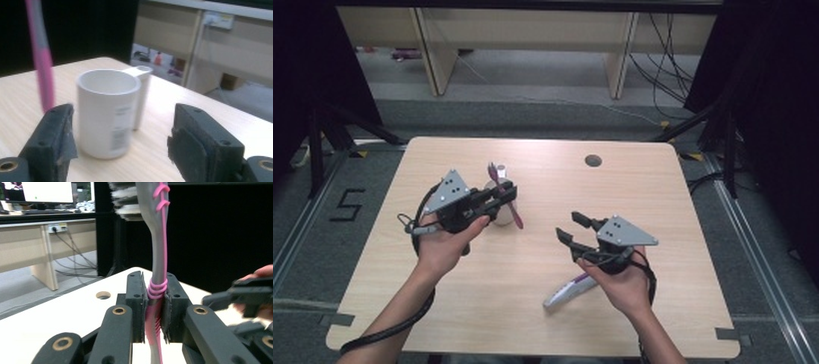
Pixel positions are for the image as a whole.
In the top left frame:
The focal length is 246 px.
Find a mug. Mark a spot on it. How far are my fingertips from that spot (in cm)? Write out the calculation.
Where the fingertips would meet: pixel (120, 125), depth ≈ 11.2 cm
Mug: pixel (108, 111), depth ≈ 27.8 cm
Ahead = object depth − fingertip depth = 27.8 − 11.2 = 16.6 cm
Right of the fingertips ≈ 0.0 cm
Down from the fingertips ≈ -0.4 cm
Straight-line distance = √(ahead² + right² + down²) = √(16.6² + 0.0² + (-0.4)²) = 16.6 cm
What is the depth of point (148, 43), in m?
1.95
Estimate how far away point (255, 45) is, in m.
1.42
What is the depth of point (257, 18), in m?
1.36
